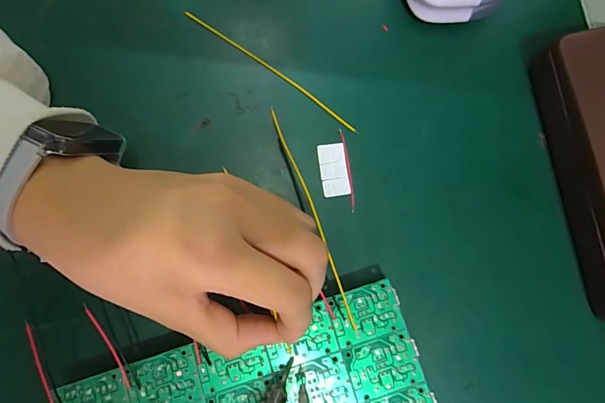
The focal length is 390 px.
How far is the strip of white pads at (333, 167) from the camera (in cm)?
22.2
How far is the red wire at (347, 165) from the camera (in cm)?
22.2
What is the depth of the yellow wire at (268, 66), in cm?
23.5
